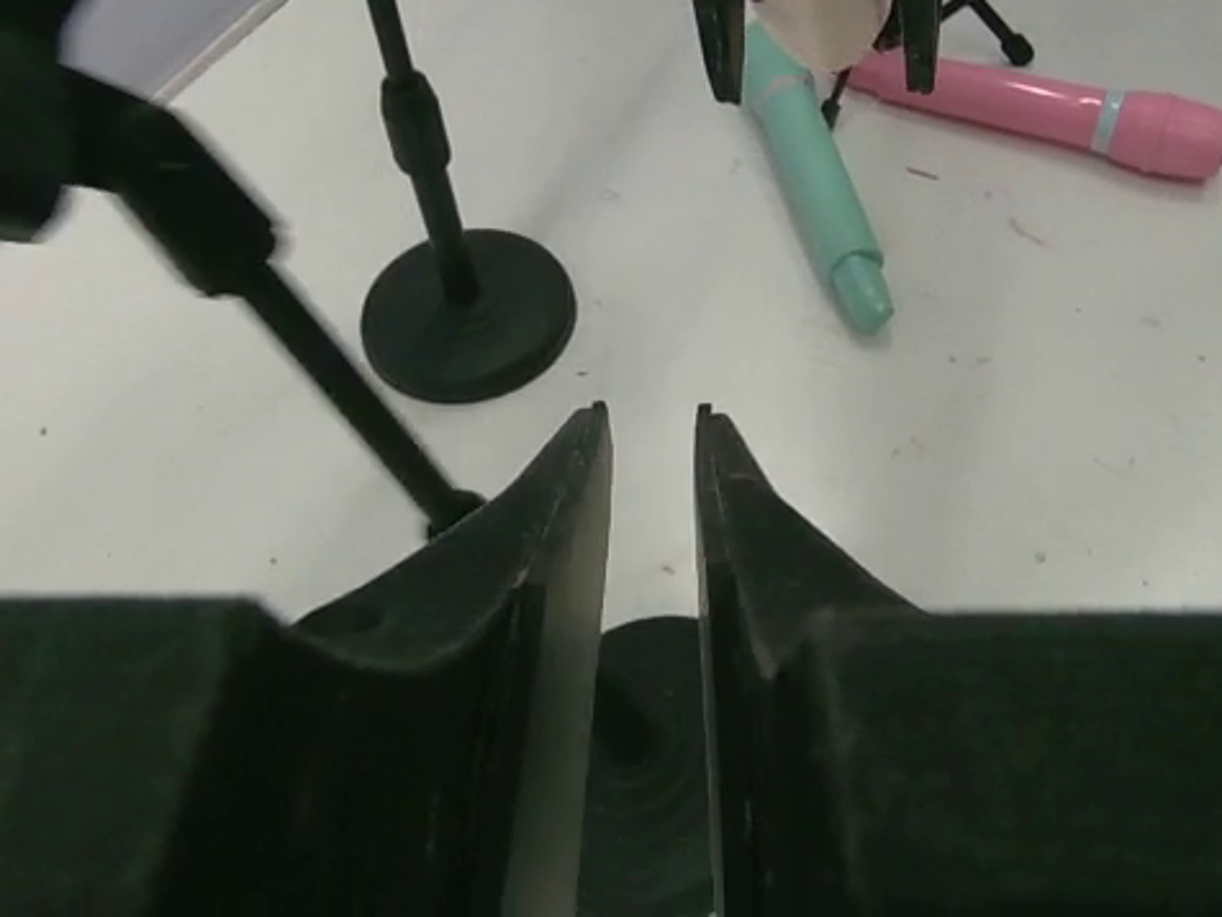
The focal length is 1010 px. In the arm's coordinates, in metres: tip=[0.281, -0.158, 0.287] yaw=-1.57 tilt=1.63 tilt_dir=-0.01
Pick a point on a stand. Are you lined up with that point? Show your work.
Stand: at (468, 314)
Spot straight below the gripper: (725, 904)
Error right in the picture ≈ -0.122 m
Error up in the picture ≈ 0.260 m
Picture right, in the arm's axes = (cos(yaw), sin(yaw)) = (cos(-1.57), sin(-1.57)) = (0.001, -1.000)
Picture up, in the arm's axes = (-sin(yaw), cos(yaw)) = (1.000, 0.001)
Move = error right × picture right + error up × picture up = -0.122 × (0.001, -1.000) + 0.260 × (1.000, 0.001) = (0.260, 0.122) m
New position = tip + move = (0.281, -0.158) + (0.260, 0.122) = (0.541, -0.036) m
Distance to move = √(0.260² + 0.122²) = 0.287 m
Lined up (within 0.02 m)? 0.287 ≥ 0.02, so no
